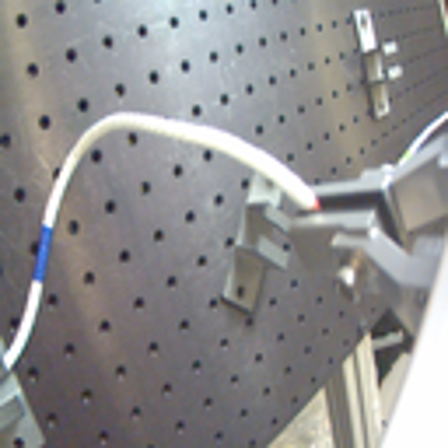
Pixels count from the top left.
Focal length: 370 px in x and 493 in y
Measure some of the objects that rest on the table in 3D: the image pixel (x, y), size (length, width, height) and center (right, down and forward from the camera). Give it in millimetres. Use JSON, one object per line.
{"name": "gray metal bracket", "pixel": [253, 243], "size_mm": [75, 32, 29], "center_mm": [27, 11, 266]}

